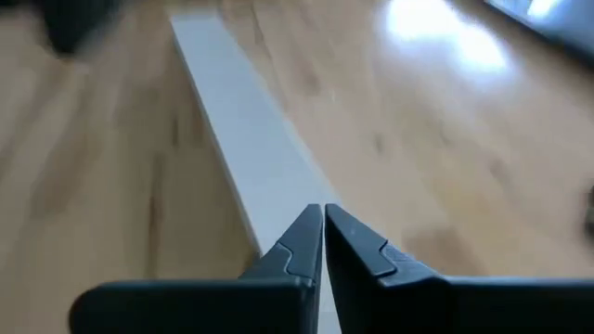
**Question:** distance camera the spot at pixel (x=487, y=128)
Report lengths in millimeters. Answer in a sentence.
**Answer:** The camera is separated from the spot at pixel (x=487, y=128) by 294 millimetres.

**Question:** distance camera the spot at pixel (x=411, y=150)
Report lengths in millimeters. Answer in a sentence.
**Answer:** The camera is separated from the spot at pixel (x=411, y=150) by 271 millimetres.

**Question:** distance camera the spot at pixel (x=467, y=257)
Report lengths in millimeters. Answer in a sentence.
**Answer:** The camera is separated from the spot at pixel (x=467, y=257) by 206 millimetres.

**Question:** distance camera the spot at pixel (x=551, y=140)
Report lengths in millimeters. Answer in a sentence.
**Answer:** The camera is separated from the spot at pixel (x=551, y=140) by 284 millimetres.

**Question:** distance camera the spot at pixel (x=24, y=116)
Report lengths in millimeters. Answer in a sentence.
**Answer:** The camera is separated from the spot at pixel (x=24, y=116) by 290 millimetres.

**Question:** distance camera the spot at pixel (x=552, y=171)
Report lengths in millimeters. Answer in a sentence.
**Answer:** The camera is separated from the spot at pixel (x=552, y=171) by 259 millimetres.

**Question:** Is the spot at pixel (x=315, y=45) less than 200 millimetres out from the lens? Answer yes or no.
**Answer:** no

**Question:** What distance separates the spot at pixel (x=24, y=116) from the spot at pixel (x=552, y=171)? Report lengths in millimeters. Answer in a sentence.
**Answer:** The spot at pixel (x=24, y=116) and the spot at pixel (x=552, y=171) sit about 492 millimetres from each other.

